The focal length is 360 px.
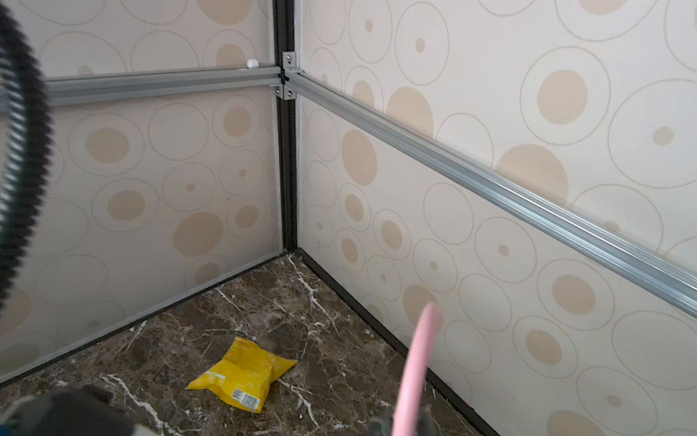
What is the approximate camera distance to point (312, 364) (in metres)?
0.729

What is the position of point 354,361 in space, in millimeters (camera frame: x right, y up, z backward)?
(16, -273, -737)

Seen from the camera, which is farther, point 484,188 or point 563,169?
point 484,188

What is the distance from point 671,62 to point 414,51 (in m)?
0.328

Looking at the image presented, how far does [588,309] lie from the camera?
1.490 ft

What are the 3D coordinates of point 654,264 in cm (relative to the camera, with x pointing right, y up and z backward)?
(33.9, -4.8, -35.7)

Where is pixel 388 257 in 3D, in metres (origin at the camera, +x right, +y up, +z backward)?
(0.088, -0.079, -0.762)

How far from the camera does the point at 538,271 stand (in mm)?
497

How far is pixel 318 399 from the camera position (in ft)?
2.209

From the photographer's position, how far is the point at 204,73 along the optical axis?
27.45 inches

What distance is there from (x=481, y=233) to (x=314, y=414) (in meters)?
0.417

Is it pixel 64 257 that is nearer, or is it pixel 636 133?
pixel 636 133

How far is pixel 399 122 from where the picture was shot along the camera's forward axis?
2.026ft

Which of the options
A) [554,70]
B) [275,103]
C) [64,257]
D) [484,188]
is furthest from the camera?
[275,103]

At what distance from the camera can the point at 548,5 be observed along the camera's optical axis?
1.264ft

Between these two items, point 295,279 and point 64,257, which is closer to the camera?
point 64,257

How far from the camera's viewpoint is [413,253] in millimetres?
699

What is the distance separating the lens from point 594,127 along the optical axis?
384mm

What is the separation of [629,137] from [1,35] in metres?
0.470

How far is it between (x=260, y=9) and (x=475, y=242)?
57.4 cm

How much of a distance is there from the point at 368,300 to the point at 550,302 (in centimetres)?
45.3

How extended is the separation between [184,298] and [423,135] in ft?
2.150

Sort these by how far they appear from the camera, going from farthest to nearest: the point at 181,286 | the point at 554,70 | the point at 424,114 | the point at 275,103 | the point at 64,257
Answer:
the point at 181,286 → the point at 275,103 → the point at 64,257 → the point at 424,114 → the point at 554,70
